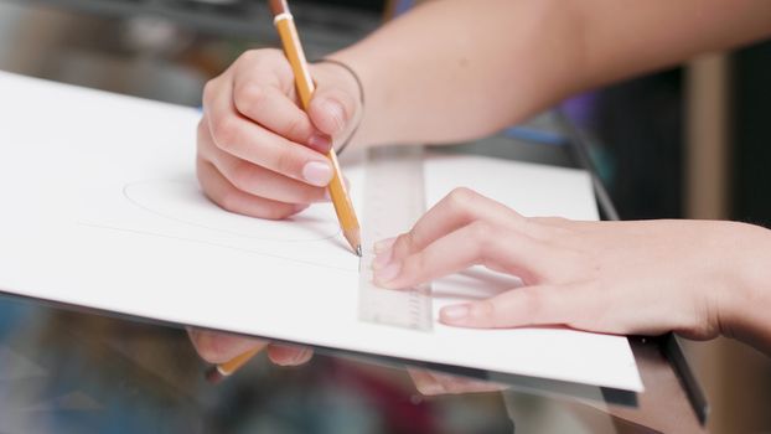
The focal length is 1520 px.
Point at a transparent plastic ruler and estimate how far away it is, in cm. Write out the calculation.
Position in the image: (387, 222)
Endpoints: (392, 148), (393, 325)
Apparent span = √((393 - 392)² + (325 - 148)²) = 177 px
Actual span ≈ 7.6 cm
Distance = focal length × actual span / apparent span = 1520 × 7.6 / 177 = 65.3 cm
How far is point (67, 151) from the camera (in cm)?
67.8
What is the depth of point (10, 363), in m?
0.501
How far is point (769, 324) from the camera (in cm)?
55.4
